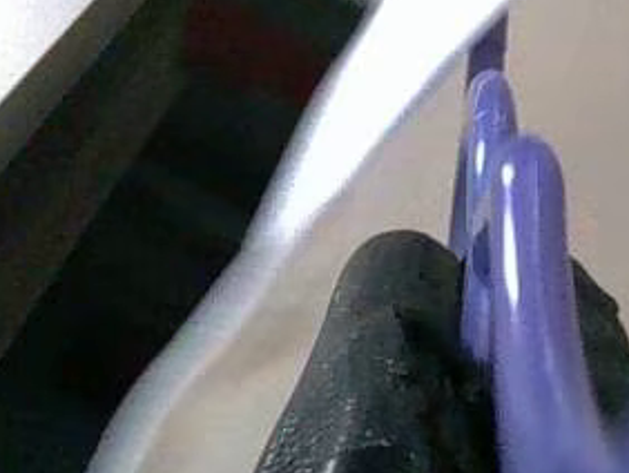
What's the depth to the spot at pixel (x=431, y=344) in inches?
2.9 in
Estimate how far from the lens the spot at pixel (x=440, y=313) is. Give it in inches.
3.0 in
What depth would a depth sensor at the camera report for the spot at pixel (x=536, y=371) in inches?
2.9 in
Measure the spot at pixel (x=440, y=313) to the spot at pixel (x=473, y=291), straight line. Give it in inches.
0.3 in
